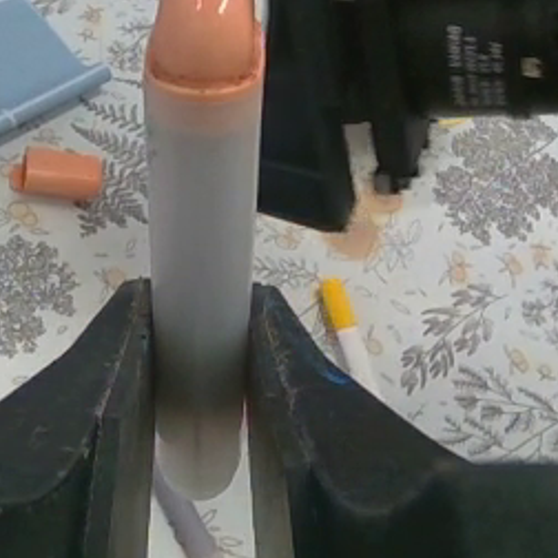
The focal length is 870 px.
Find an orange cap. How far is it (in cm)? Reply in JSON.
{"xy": [52, 173], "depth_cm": 43.9}
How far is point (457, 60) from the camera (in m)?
0.28
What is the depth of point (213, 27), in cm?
9.5
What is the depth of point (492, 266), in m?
0.55
